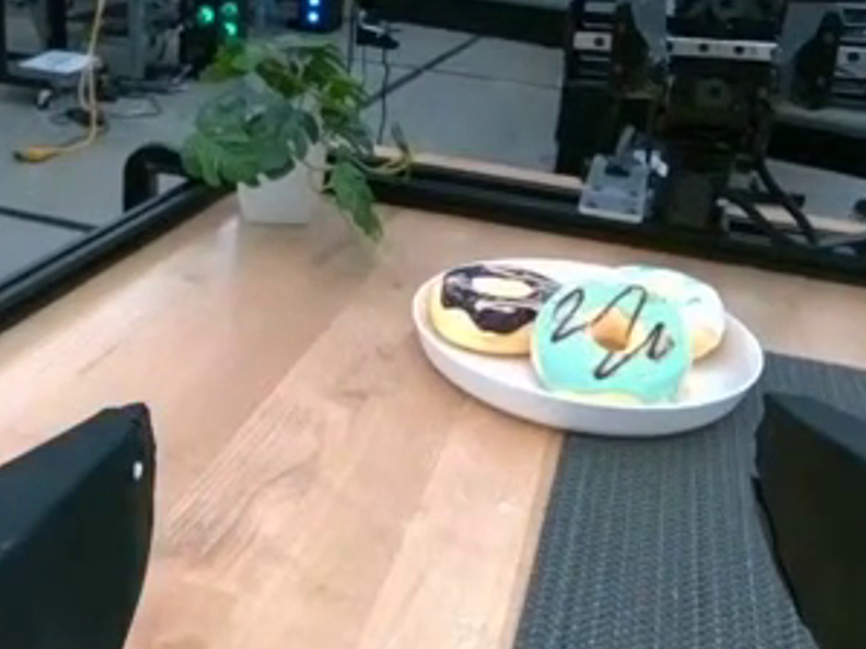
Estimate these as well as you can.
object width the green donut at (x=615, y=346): 8.1 cm.
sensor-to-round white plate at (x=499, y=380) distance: 47.0 cm.
